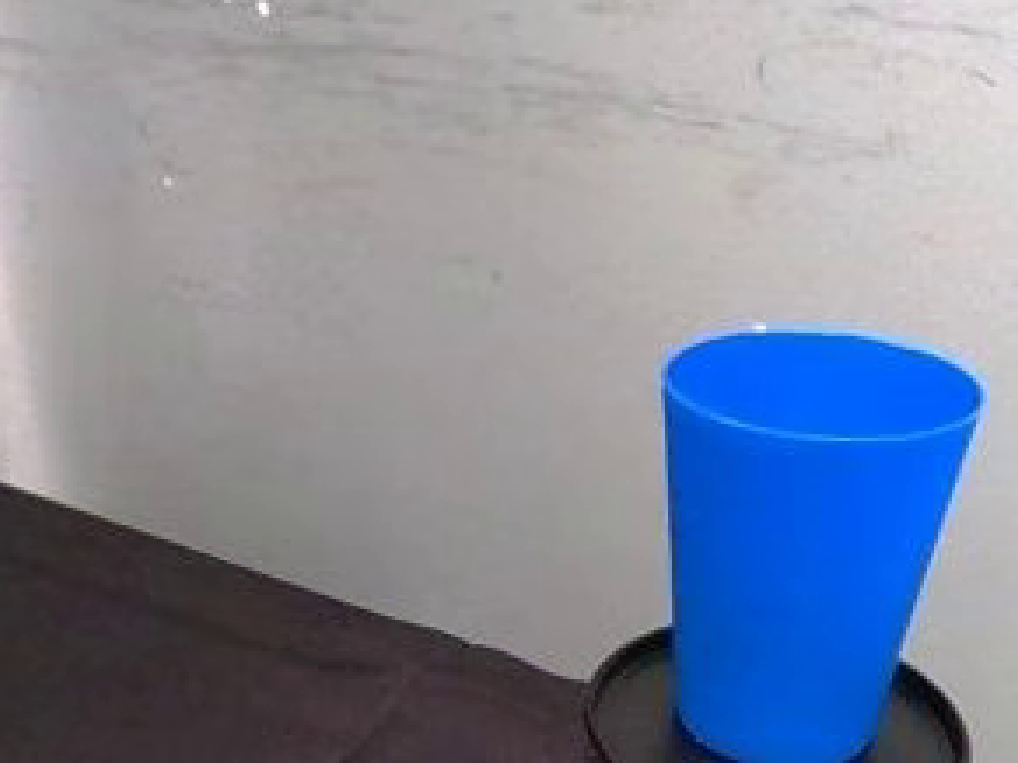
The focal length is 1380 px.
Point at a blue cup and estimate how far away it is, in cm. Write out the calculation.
Pixel: (813, 442)
Edges: (673, 549), (932, 549)
Apparent size = 932 - 673 = 259 px
Real size ~ 5.1 cm
Distance from the camera = focal length * real size / apparent size = 1380 * 5.1 / 259 = 27.2 cm
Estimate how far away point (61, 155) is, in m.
0.95
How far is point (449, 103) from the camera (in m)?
0.77
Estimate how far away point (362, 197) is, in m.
0.83
